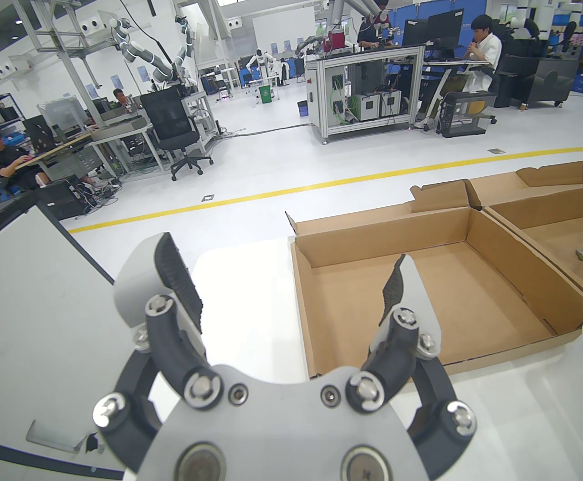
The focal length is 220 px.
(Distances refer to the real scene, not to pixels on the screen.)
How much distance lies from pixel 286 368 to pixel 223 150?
368.3 centimetres

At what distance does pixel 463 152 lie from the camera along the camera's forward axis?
214.6 centimetres

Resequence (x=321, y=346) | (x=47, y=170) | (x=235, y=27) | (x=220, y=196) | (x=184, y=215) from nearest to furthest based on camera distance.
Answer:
1. (x=321, y=346)
2. (x=184, y=215)
3. (x=220, y=196)
4. (x=47, y=170)
5. (x=235, y=27)

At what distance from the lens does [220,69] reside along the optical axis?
5602 millimetres

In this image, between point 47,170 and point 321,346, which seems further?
point 47,170

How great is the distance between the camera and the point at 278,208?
1941 millimetres

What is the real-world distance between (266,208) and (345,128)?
1.75 m

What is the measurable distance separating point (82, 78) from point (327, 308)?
19.205ft

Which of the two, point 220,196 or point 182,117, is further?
point 182,117

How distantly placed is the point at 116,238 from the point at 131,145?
2493 mm

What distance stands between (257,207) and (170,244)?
1.95 metres

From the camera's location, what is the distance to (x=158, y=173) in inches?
124.55

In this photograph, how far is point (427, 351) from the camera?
0.248 feet

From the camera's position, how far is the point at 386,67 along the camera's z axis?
3022 millimetres

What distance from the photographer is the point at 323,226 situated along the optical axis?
60.7 centimetres

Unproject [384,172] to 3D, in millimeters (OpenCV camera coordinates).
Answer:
(983, -691, 2100)

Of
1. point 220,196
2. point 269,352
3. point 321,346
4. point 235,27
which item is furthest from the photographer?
point 235,27

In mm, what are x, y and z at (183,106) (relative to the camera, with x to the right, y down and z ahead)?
(-1318, -1793, 2769)

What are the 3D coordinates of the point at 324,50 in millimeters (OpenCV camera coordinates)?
(531, -2494, 2692)

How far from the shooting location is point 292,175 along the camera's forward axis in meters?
2.39

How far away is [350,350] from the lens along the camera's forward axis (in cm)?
28.0

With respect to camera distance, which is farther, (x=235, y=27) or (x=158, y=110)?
(x=235, y=27)

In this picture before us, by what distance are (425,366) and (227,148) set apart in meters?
3.89
